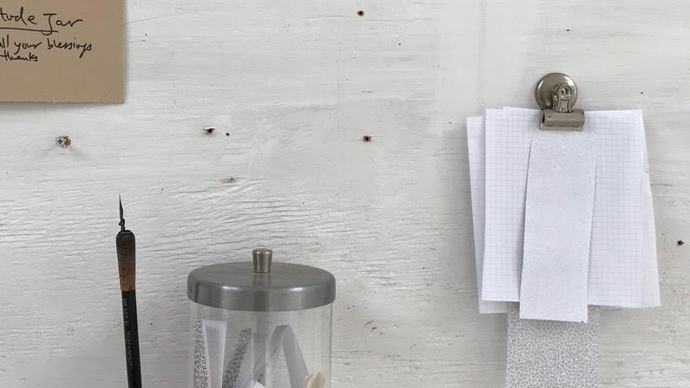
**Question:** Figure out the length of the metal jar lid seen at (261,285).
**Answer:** About 10.5 centimetres.

